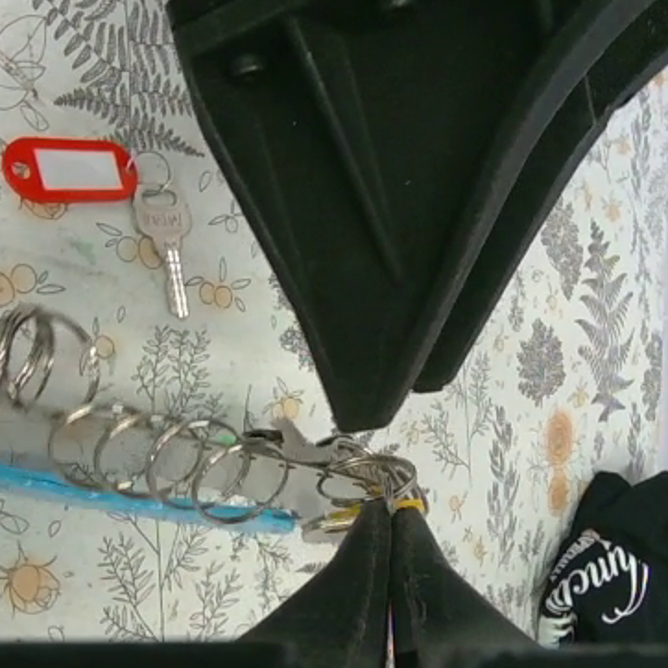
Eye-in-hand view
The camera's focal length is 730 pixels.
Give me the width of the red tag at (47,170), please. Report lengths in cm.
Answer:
2.2
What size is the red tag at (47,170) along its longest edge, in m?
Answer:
0.046
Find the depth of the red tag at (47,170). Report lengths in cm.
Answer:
24.9
